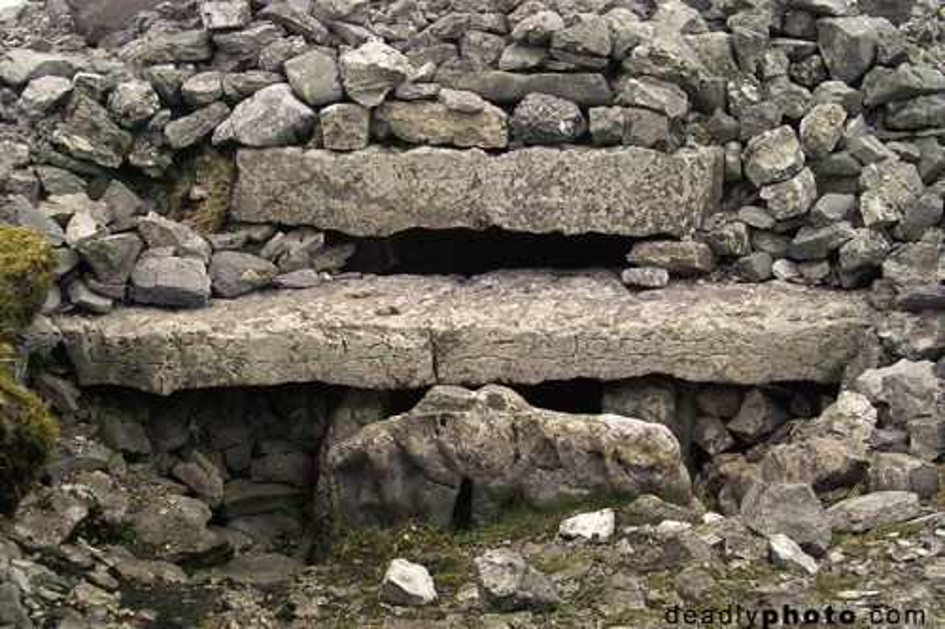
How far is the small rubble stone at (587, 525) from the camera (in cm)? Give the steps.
Opposite edges: (558, 533), (615, 522)
Physical span ≈ 28.7 cm
Span in pixels = √((615 − 558)² + (533 − 522)²) = 58 px
Focal length ≈ 1230 px
Distance = focal length × physical span / span in pixels = 1230 × 28.7 / 58 = 608.6 cm
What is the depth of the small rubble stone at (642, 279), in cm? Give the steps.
Opposite edges: (620, 277), (670, 277)
Physical span ≈ 31.2 cm
Span in pixels = 670 − 620 = 50 px
Distance = focal length × physical span / span in pixels = 1230 × 31.2 / 50 = 767.5 cm
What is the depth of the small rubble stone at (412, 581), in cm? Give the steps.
Opposite edges: (380, 592), (437, 593)
Physical span ≈ 25.6 cm
Span in pixels = √((437 − 380)² + (593 − 592)²) = 57 px
Distance = focal length × physical span / span in pixels = 1230 × 25.6 / 57 = 552.4 cm
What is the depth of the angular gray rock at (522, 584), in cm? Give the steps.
Opposite edges: (477, 585), (557, 586)
Physical span ≈ 34.0 cm
Span in pixels = √((557 − 477)² + (586 − 585)²) = 80 px
Distance = focal length × physical span / span in pixels = 1230 × 34.0 / 80 = 522.8 cm
